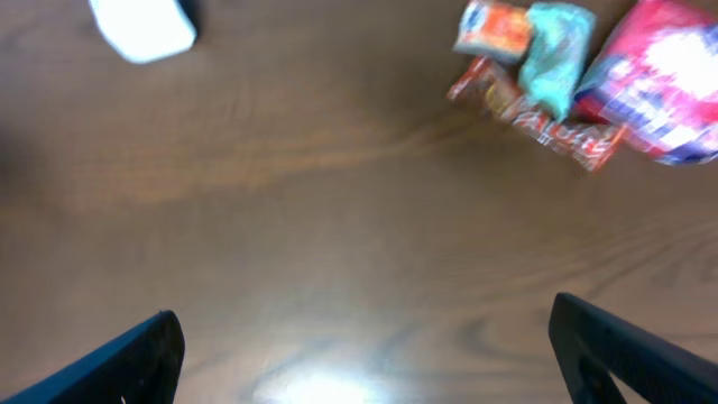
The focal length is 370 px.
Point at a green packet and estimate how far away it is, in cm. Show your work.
Position in the image: (562, 21)
Endpoints: (528, 53), (582, 67)
Size in pixels = √((582 - 528)² + (67 - 53)²) = 56 px
Real size ≈ 5.6 cm
Distance = focal length × real size / size in pixels = 370 × 5.6 / 56 = 37.0 cm
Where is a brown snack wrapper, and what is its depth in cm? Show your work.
Position in the image: (485, 89)
Endpoints: (464, 76), (614, 152)
Size in pixels = √((614 - 464)² + (152 - 76)²) = 168 px
Real size ≈ 16.6 cm
Distance = focal length × real size / size in pixels = 370 × 16.6 / 168 = 36.6 cm
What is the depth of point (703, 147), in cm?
32.8
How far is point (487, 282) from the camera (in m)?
0.369
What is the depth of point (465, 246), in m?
0.378
